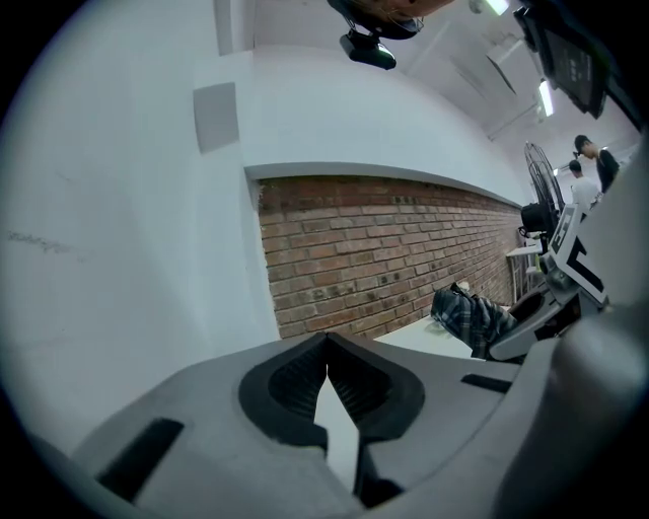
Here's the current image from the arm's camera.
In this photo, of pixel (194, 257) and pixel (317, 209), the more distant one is pixel (317, 209).
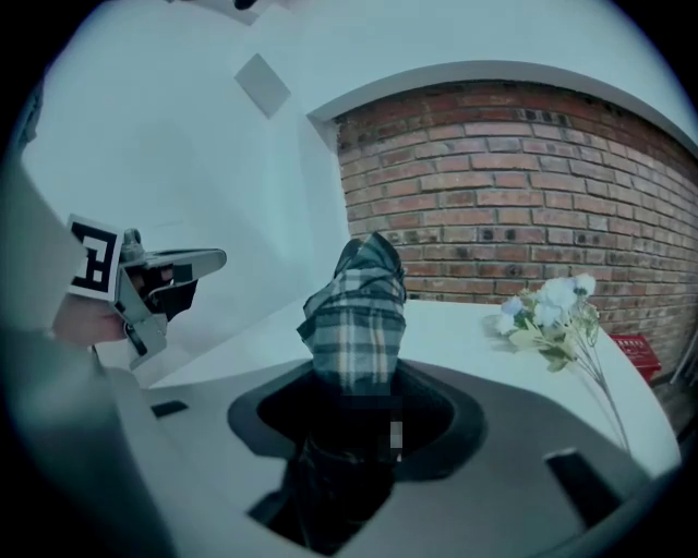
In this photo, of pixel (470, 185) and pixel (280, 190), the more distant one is pixel (280, 190).
